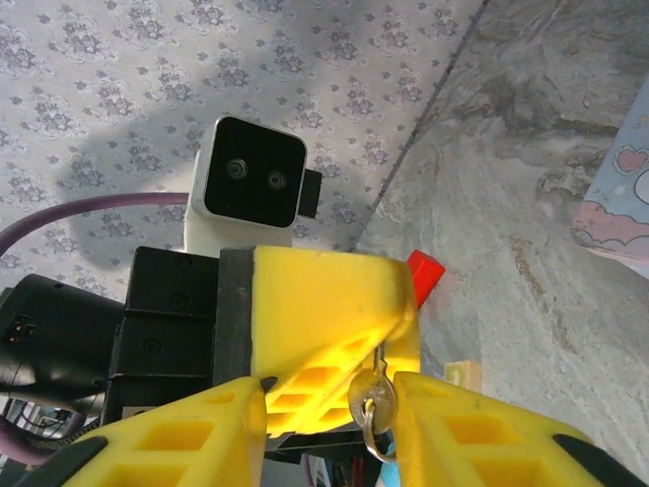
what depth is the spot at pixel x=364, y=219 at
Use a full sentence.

The depth of the spot at pixel x=364, y=219 is 708 mm.

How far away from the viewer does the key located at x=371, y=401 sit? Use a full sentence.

The key located at x=371, y=401 sits 90 mm from the camera.

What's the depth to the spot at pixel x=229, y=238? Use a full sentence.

From where the picture was taken, the spot at pixel x=229, y=238 is about 168 mm away.

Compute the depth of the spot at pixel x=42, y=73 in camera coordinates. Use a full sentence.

The camera is separated from the spot at pixel x=42, y=73 by 542 mm.

